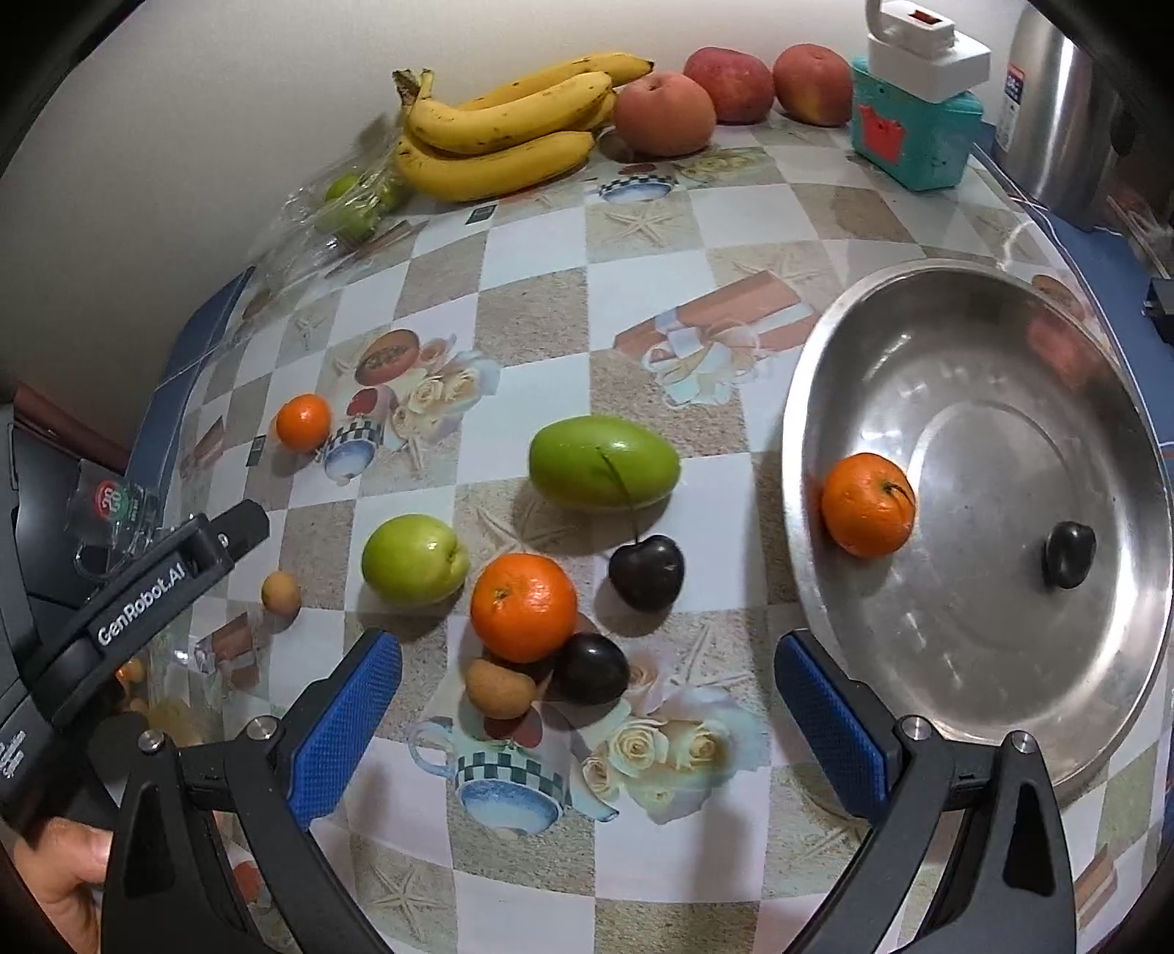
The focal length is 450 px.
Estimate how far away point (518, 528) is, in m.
0.19
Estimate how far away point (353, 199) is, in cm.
27.5
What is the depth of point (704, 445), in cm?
17.7
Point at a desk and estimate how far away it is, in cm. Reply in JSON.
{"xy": [527, 309], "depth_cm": 22.5}
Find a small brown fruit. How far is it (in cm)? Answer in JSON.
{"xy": [500, 688], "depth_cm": 14.6}
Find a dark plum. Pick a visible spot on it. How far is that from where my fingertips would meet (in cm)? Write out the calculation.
Where the fingertips would meet: pixel (588, 628), depth ≈ 12.9 cm
Dark plum: pixel (591, 670), depth ≈ 14.4 cm
Ahead = object depth - fingertip depth = 14.4 - 12.9 = 1.5 cm
Right of the fingertips ≈ 0.1 cm
Down from the fingertips ≈ 1.9 cm
Total distance = √(ahead² + right² + down²) = √(1.5² + 0.1² + 1.9²) = 2.4 cm
